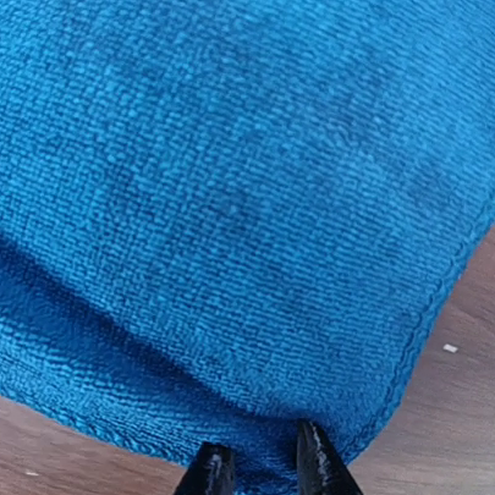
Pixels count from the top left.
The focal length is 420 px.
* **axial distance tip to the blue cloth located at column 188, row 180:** 0.8 cm
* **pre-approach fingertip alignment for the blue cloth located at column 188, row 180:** left: 1.5 cm; up: 6.5 cm
